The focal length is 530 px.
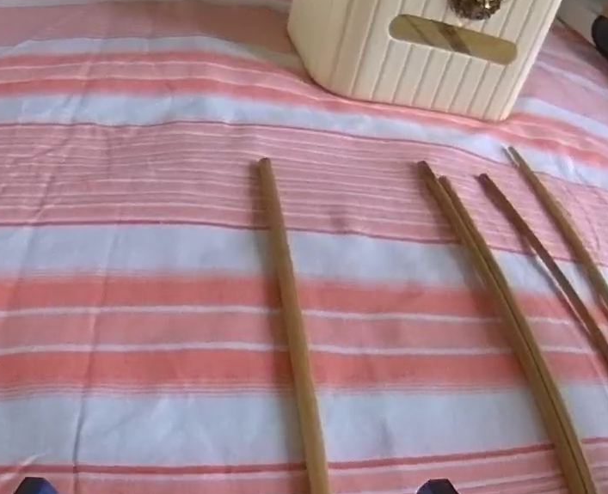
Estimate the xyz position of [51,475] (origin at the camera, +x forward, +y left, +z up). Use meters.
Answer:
(0.137, 0.076, -0.068)

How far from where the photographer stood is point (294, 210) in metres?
0.247

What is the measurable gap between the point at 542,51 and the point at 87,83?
51.1 centimetres

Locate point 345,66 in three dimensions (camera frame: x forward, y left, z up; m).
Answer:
(0.327, -0.028, 0.116)

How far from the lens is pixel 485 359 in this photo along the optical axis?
0.695 ft

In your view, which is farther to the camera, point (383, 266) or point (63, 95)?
point (63, 95)

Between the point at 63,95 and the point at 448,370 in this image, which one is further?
the point at 63,95

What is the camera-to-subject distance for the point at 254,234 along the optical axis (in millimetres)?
231

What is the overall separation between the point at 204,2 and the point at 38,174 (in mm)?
257

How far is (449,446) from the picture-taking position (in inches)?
7.05

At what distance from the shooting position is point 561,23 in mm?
742

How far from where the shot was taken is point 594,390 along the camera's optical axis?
21.5 centimetres

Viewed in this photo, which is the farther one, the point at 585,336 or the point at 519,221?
the point at 519,221

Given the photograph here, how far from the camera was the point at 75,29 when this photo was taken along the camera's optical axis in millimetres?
340

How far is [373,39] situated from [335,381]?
0.220 m

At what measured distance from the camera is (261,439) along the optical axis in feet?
0.538

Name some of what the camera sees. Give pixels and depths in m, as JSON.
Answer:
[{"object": "cream holder", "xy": [420, 16], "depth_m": 0.304}, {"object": "pink striped cloth", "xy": [65, 309], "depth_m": 0.181}]

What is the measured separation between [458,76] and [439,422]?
0.805ft
